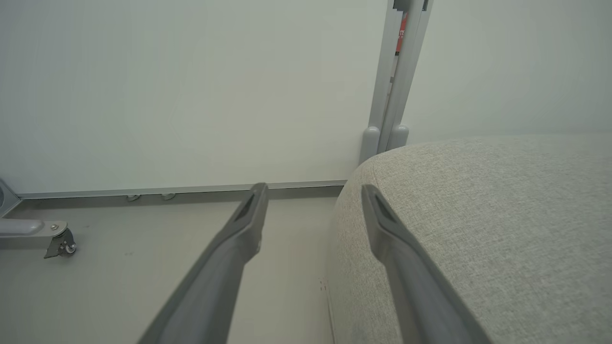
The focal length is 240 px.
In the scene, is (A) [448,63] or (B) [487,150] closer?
(B) [487,150]

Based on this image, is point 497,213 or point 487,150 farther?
point 487,150

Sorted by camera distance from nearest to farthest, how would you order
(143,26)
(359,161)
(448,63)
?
(143,26)
(448,63)
(359,161)

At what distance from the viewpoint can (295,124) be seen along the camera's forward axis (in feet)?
1.671

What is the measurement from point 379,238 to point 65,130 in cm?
66.9

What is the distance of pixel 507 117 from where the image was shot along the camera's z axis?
1.701 ft

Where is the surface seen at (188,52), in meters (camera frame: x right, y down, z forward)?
(-0.208, -0.213, 0.413)

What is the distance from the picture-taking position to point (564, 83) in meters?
0.472

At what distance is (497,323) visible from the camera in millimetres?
126

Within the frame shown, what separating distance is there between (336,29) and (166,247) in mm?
578

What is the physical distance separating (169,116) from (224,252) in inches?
19.49

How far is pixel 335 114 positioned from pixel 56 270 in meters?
0.697

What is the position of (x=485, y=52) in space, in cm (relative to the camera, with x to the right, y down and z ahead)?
(34.8, -23.1, 44.2)

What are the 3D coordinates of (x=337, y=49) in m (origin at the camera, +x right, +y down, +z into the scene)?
(0.059, -0.225, 0.431)

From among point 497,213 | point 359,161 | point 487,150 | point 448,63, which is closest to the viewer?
point 497,213

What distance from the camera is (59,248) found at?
484 mm

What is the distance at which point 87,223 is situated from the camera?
0.587 m

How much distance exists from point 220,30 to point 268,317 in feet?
1.666

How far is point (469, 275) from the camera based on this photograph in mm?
147

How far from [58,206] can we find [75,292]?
33.1cm

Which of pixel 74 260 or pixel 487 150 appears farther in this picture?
pixel 74 260

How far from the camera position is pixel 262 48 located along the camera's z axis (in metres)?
0.420

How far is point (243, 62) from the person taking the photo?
1.416ft
